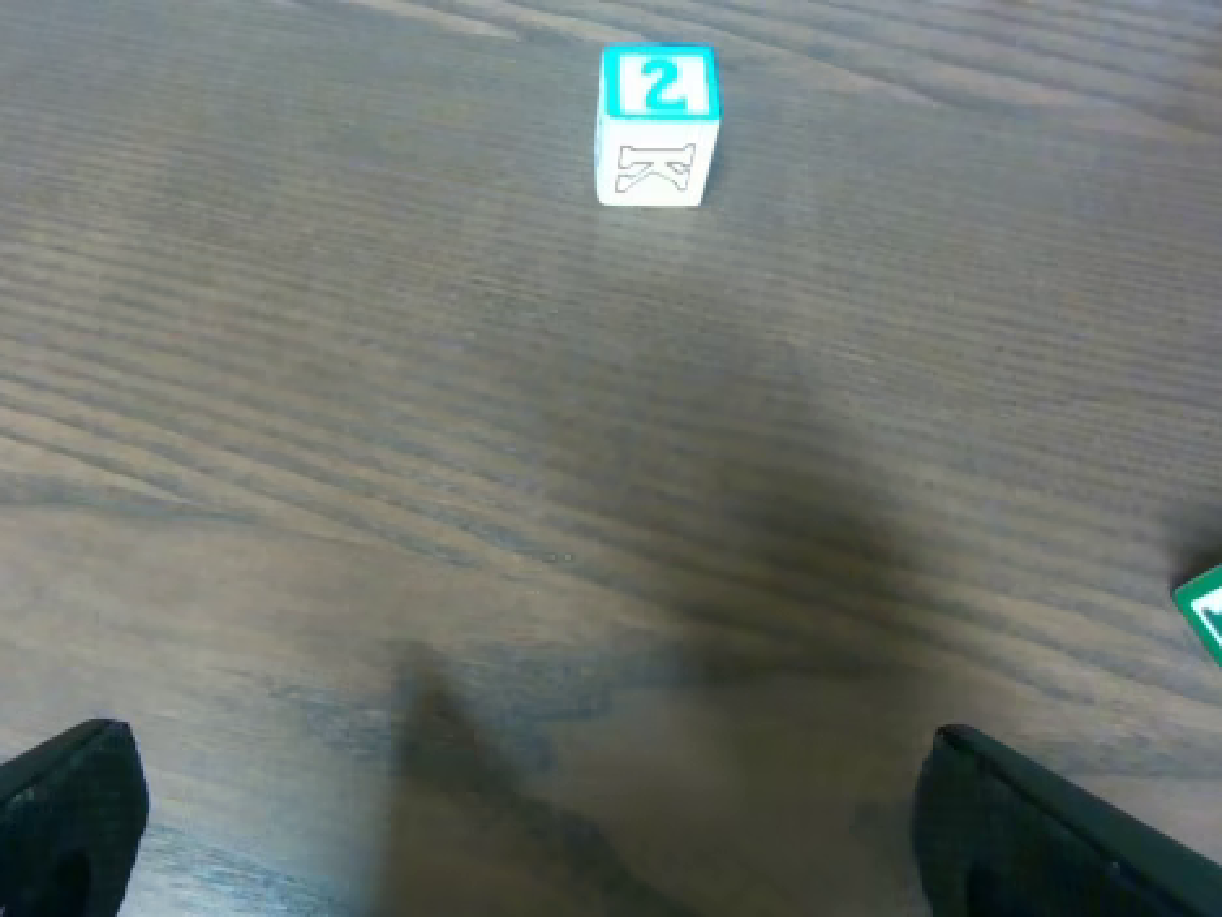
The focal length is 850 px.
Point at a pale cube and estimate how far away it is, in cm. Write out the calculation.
Position in the image: (657, 82)
Edge pixels: (598, 123), (718, 127)
Size in the image = sqrt((718 - 598)^2 + (127 - 123)^2) = 120 px
Actual size: about 3.0 cm
Depth = focal length * actual size / size in the image = 850 * 3.0 / 120 = 21.2 cm
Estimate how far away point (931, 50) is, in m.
0.27
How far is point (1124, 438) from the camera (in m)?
0.20
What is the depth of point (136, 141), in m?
0.25
